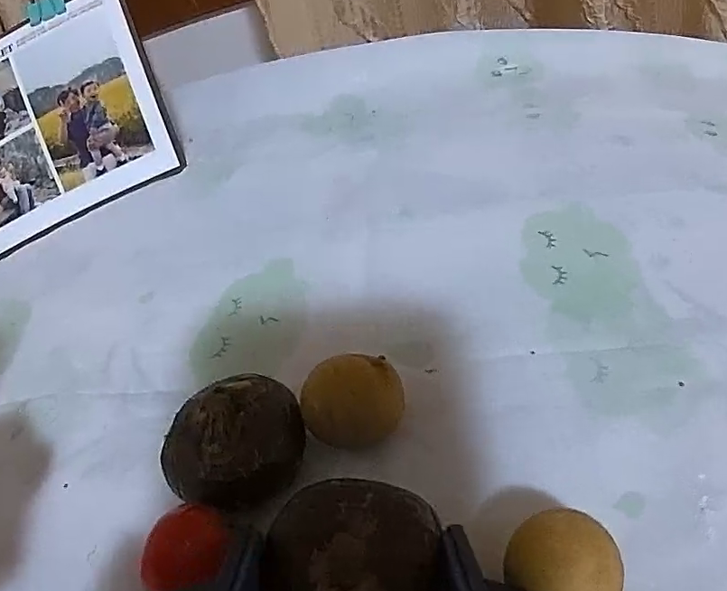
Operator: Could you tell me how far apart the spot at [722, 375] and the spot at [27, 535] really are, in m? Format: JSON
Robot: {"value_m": 0.227}
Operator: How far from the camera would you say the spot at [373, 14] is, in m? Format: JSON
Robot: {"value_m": 0.585}
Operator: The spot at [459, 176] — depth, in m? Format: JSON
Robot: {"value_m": 0.253}
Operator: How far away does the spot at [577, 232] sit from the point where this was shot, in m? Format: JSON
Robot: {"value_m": 0.206}
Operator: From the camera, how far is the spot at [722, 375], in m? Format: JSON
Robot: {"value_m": 0.141}
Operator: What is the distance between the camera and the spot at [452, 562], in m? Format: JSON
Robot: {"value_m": 0.098}
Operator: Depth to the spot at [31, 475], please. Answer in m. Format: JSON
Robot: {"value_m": 0.167}
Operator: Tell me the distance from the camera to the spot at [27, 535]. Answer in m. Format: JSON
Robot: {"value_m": 0.146}
